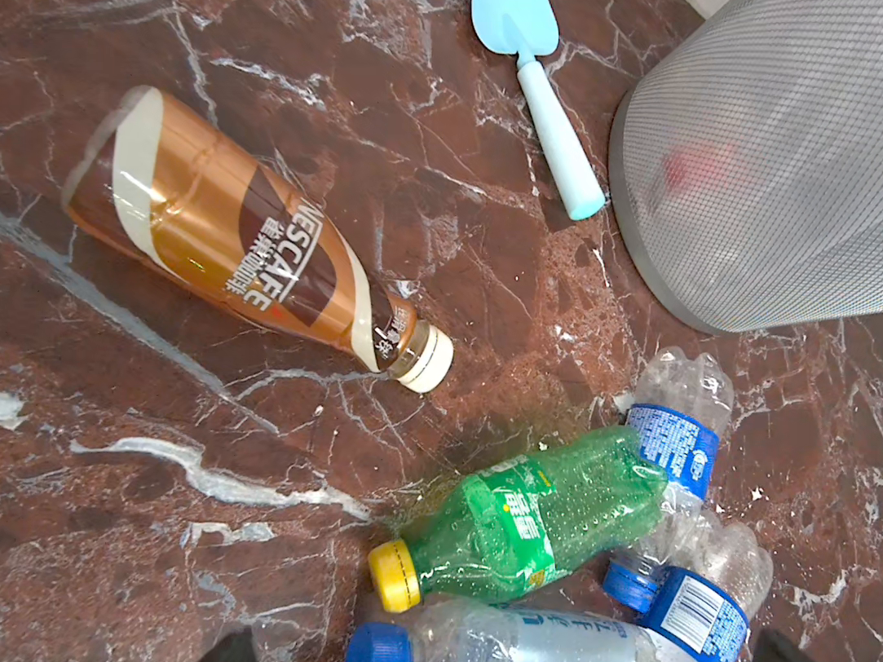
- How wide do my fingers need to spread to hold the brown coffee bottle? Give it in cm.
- Around 5.3 centimeters.
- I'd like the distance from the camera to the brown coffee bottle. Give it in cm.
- Around 20.8 centimeters.
